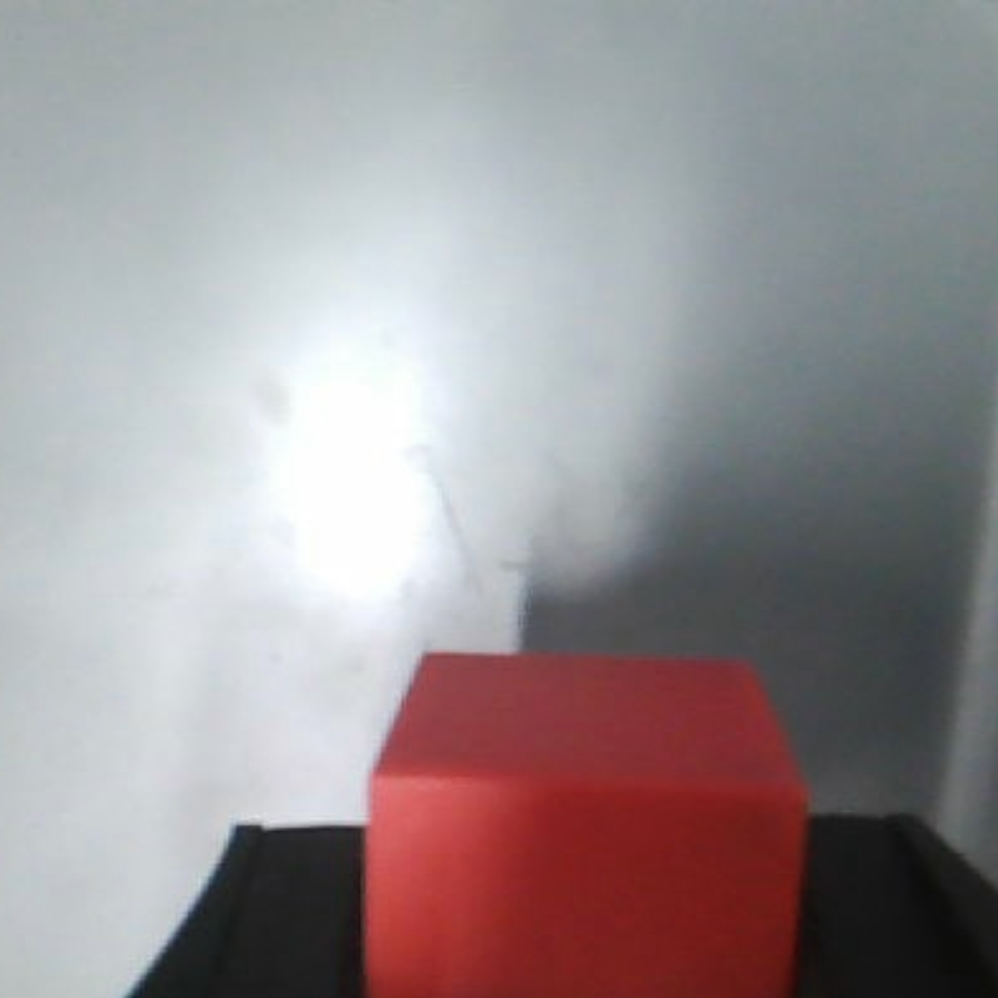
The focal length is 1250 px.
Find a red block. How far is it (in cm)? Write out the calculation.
Position in the image: (587, 831)
Endpoints: (367, 903), (796, 917)
Span in the image = sqrt((796 - 367)^2 + (917 - 903)^2) = 429 px
Physical span ≈ 3.5 cm
Depth = focal length * physical span / span in the image = 1250 * 3.5 / 429 = 10.2 cm
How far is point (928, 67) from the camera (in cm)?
18.8
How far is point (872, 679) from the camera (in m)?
0.196
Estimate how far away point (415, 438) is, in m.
0.195
